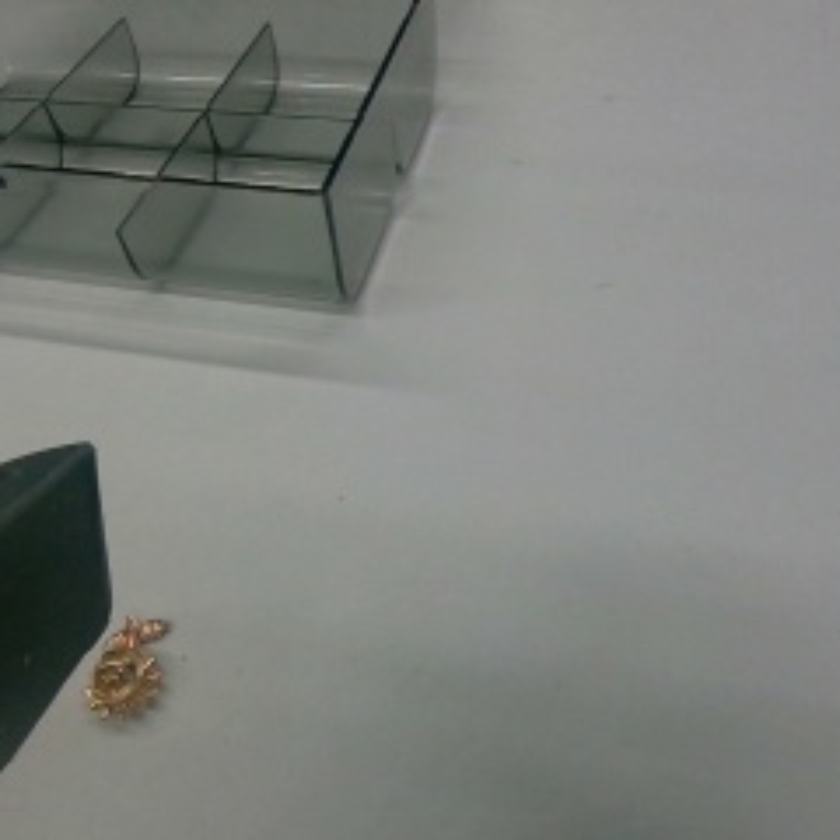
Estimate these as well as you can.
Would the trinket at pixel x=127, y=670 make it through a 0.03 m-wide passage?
Yes
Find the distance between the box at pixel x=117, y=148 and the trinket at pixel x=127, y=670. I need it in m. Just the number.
0.190
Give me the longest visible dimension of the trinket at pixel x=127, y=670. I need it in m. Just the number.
0.020
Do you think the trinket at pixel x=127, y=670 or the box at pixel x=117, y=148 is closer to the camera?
trinket
